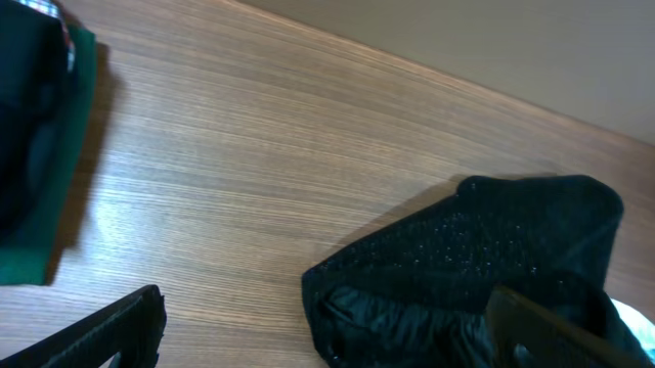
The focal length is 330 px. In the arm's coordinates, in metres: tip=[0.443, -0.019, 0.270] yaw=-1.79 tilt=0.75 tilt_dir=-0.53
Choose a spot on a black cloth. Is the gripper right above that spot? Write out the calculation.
Black cloth: pixel (519, 233)
Going straight down, the gripper lands at: (253, 276)
Offset right in the picture ≈ 0.314 m
Offset up in the picture ≈ 0.054 m
Picture right, in the arm's axes = (cos(yaw), sin(yaw)) = (cos(-1.79), sin(-1.79)) = (-0.217, -0.976)
Picture up, in the arm's axes = (-sin(yaw), cos(yaw)) = (0.976, -0.217)
Move = offset right · picture right + offset up · picture up = 0.314 · (-0.217, -0.976) + 0.054 · (0.976, -0.217) = (-0.015, -0.318) m
Target = tip + move = (0.443, -0.019) + (-0.015, -0.318) = (0.428, -0.337) m
Length of the move = √((-0.015)² + (-0.318)²) = 0.318 m
Lined up (within 0.02 m)? 0.318 ≥ 0.02, so no
